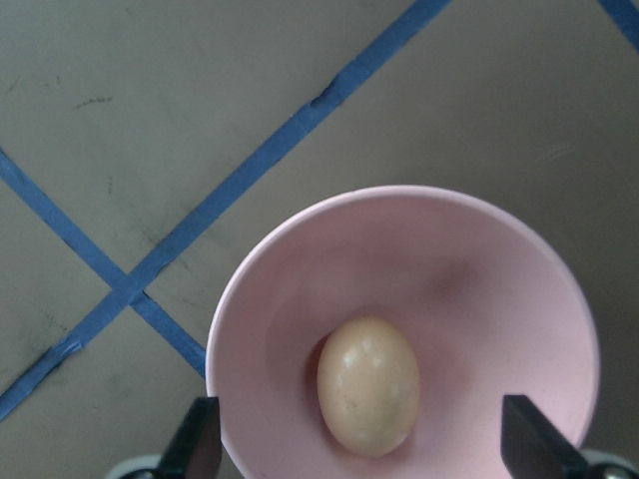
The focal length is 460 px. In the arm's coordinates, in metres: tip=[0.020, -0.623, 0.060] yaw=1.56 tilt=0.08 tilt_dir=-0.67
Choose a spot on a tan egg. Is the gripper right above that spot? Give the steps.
Tan egg: at (366, 369)
Where the gripper would land: (356, 379)
Gap right in the image ≈ 0.004 m
Gap up in the image ≈ 0.004 m
Image right, in the arm's axes = (cos(yaw), sin(yaw)) = (cos(1.56), sin(1.56)) = (0.011, 1.000)
Image up, in the arm's axes = (-sin(yaw), cos(yaw)) = (-1.000, 0.011)
Move = gap right × image right + gap up × image up = 0.004 × (0.011, 1.000) + 0.004 × (-1.000, 0.011) = (-0.004, 0.004) m
New position = tip + move = (0.020, -0.623) + (-0.004, 0.004) = (0.016, -0.619) m
Length of the move = √((-0.004)² + 0.004²) = 0.006 m
Lined up (within 0.02 m)? 0.006 < 0.02, so yes
